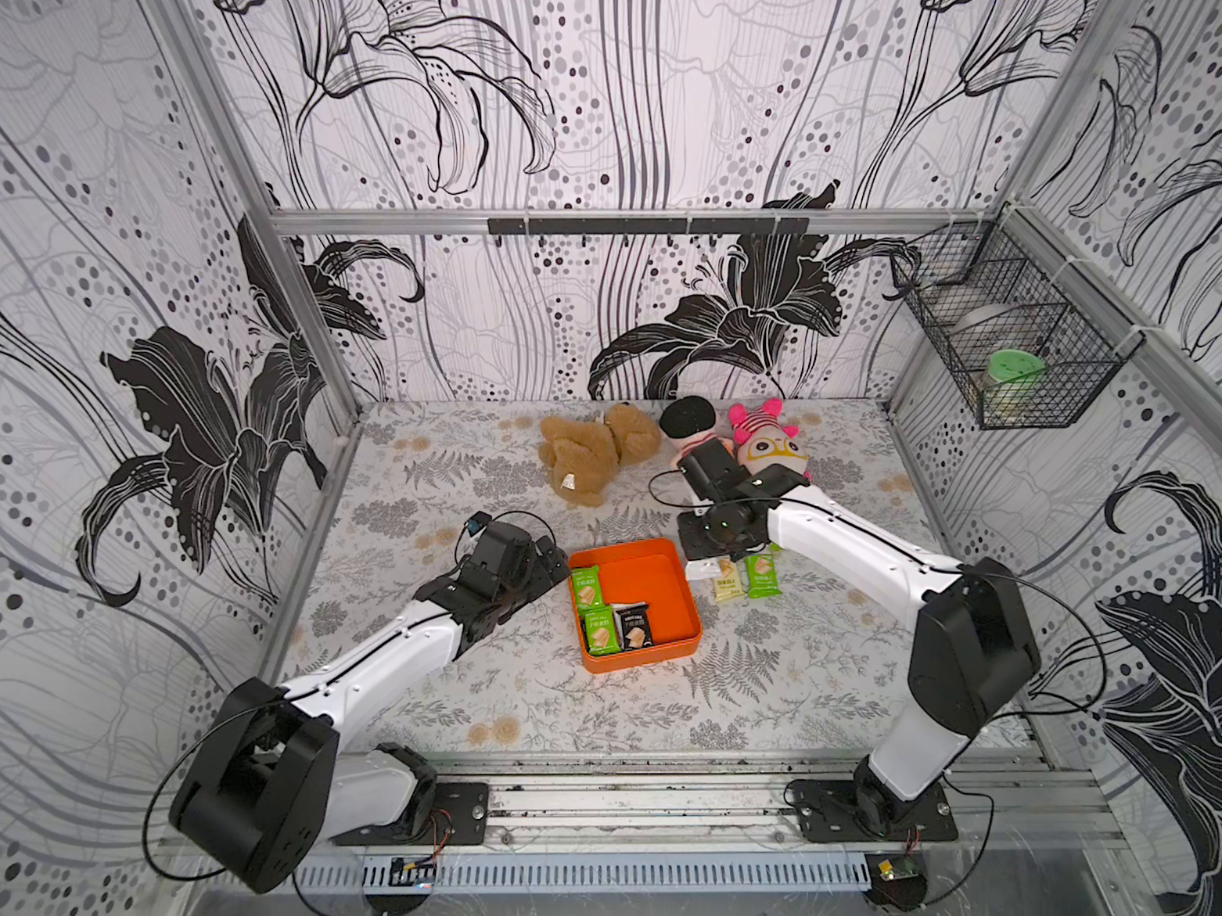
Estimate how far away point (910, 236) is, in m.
0.970
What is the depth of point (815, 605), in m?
0.947
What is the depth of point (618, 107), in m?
0.829
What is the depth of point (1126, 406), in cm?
73.7
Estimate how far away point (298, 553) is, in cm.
106.6
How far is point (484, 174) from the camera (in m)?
0.897
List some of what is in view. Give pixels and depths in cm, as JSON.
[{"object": "aluminium front rail", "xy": [627, 799], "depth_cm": 76.9}, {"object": "white slotted cable duct", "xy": [725, 872], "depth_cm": 71.3}, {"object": "brown teddy bear plush", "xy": [584, 459], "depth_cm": 101.2}, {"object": "green lidded cup", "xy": [1008, 391], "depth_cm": 82.9}]
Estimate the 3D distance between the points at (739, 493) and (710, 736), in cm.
40.3
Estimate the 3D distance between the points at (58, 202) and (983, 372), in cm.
116.0
